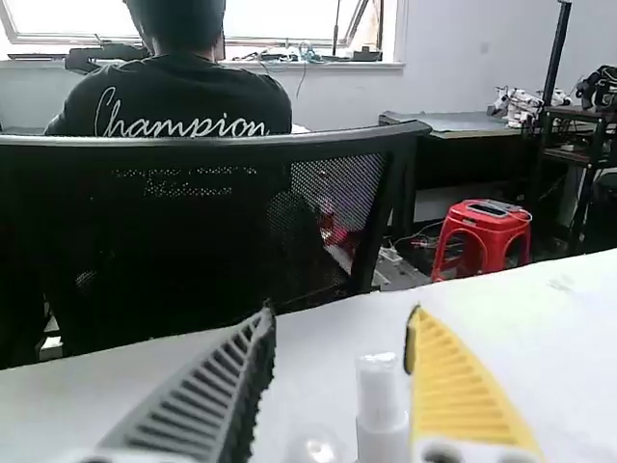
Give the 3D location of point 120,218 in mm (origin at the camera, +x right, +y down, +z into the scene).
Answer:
(-214, -15, 496)

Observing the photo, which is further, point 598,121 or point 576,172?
point 576,172

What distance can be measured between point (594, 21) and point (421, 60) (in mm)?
997

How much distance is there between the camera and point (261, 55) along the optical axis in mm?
2001

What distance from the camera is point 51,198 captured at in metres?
0.458

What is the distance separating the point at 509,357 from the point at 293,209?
0.290 m

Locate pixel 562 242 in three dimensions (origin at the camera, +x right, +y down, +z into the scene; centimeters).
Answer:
(133.8, 5.7, 230.8)

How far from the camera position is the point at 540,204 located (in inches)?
86.77

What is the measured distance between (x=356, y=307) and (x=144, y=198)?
26.5 cm

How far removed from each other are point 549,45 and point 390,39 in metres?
0.945

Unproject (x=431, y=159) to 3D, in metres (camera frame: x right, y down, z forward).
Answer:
(0.597, -0.352, 2.128)

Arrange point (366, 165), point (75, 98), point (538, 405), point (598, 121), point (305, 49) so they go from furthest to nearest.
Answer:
point (305, 49)
point (598, 121)
point (75, 98)
point (366, 165)
point (538, 405)

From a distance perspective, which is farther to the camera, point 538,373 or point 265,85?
point 265,85

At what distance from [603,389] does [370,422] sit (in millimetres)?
286

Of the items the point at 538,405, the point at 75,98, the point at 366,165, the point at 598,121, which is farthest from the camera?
the point at 598,121

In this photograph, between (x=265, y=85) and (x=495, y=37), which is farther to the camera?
(x=495, y=37)

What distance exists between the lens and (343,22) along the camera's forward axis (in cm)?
221.8

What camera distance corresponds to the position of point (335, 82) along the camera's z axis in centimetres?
209.8

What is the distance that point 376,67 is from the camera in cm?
213.7

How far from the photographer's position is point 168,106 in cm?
71.5

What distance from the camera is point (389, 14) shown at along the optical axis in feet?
6.998

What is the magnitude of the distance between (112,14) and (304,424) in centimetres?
200.3

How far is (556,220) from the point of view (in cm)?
226.8
